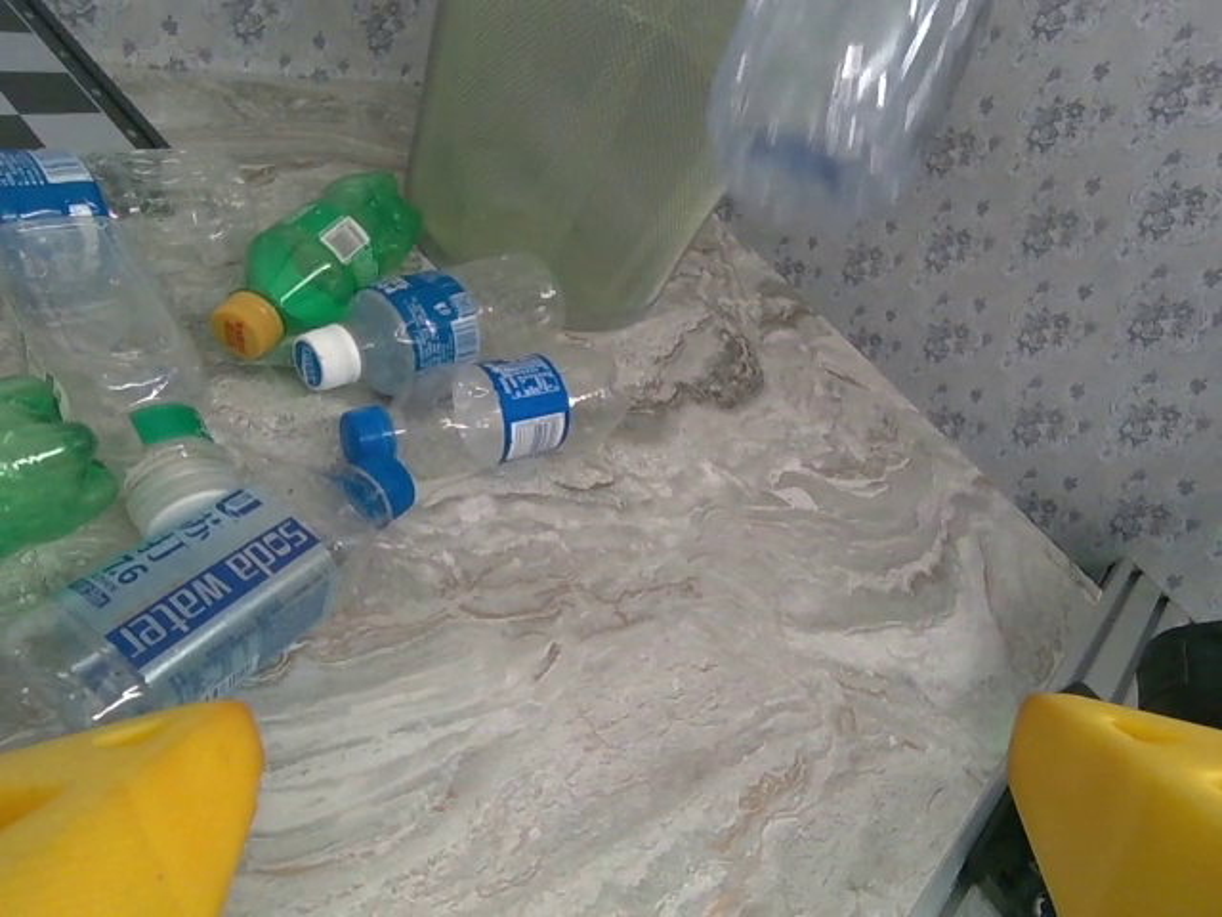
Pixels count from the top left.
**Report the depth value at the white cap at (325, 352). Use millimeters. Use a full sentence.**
The z-distance from the camera to the white cap at (325, 352) is 370 millimetres.

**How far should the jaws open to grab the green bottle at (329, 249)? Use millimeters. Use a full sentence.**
The true width of the green bottle at (329, 249) is 57 millimetres.

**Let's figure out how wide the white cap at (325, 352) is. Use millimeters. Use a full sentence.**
From the image, the width of the white cap at (325, 352) is estimated at 33 millimetres.

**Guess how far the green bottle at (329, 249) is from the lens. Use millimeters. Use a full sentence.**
From the lens, the green bottle at (329, 249) is about 398 millimetres away.

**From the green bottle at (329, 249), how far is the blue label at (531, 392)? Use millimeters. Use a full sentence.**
The distance from the green bottle at (329, 249) to the blue label at (531, 392) is 133 millimetres.

